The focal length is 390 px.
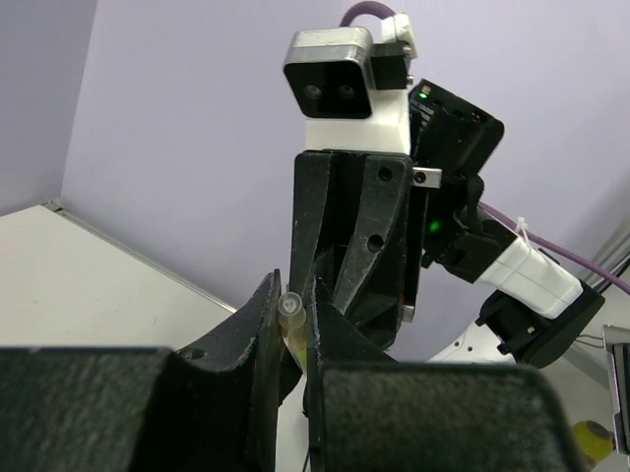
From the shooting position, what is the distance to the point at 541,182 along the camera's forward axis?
66.1 centimetres

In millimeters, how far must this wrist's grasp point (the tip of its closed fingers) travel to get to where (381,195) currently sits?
66

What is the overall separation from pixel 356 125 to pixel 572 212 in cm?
63.1

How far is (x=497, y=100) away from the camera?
24.81 inches

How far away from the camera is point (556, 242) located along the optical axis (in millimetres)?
693

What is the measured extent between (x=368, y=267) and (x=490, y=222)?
0.617 feet

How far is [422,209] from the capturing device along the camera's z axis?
0.682 feet

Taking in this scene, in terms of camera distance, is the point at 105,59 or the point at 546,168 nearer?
the point at 546,168

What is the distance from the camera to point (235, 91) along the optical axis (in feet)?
2.297

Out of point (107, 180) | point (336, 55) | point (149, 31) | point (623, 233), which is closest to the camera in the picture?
point (336, 55)

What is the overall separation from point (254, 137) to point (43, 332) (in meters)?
0.469

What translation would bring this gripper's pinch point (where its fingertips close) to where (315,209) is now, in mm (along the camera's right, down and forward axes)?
(7, -32, 48)

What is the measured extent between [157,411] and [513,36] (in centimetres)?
72.5

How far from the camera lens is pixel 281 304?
4.57 inches

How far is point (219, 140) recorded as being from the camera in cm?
73.8

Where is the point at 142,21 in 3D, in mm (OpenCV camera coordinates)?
(-311, -395, 691)

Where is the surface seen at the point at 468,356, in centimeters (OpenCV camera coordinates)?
(20.1, 15.4, 49.9)

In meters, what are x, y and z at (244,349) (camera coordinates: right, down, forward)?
(-0.014, 0.023, 0.078)

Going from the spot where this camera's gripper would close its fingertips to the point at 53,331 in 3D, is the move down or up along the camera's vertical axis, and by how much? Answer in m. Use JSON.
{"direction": "down", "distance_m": 0.125}

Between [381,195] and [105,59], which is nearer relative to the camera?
[381,195]

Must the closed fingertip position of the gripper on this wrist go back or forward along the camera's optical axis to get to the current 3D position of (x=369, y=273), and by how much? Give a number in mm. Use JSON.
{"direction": "forward", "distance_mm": 32}

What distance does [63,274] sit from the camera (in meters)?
0.679

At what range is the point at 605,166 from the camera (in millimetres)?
633

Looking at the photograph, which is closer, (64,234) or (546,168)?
(546,168)

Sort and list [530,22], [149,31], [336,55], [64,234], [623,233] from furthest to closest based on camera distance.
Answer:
1. [64,234]
2. [149,31]
3. [623,233]
4. [530,22]
5. [336,55]

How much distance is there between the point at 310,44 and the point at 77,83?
0.756 metres

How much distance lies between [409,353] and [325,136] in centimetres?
69.8
